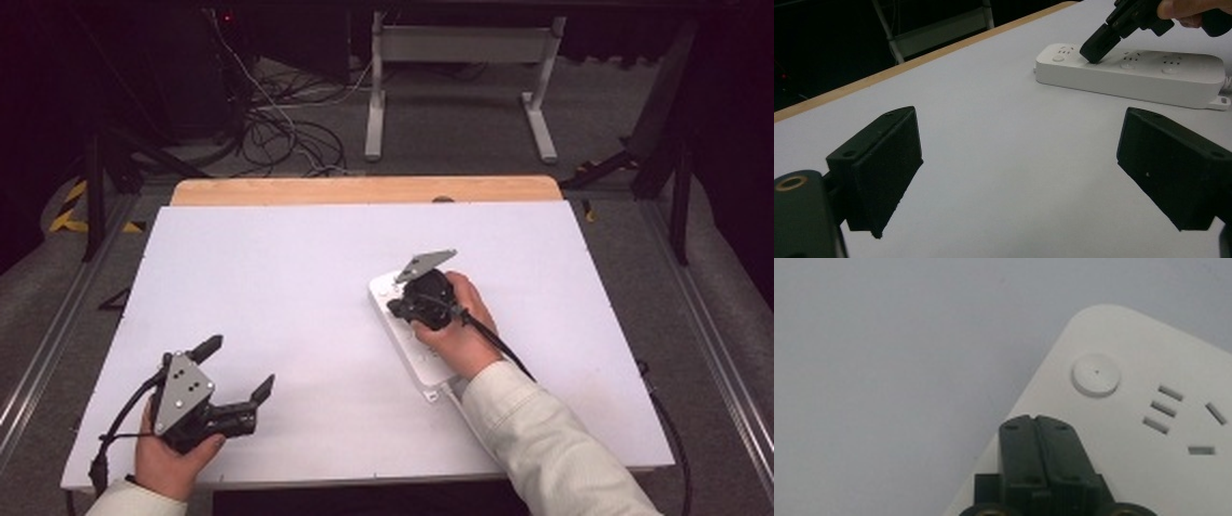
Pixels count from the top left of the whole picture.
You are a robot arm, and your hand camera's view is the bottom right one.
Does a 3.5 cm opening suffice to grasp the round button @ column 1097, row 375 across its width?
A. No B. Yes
B
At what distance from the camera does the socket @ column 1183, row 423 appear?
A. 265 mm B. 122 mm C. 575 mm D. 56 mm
B
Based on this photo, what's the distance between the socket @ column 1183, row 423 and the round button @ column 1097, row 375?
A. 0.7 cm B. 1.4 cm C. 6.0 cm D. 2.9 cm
D
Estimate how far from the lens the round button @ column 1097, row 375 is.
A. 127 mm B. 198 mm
A
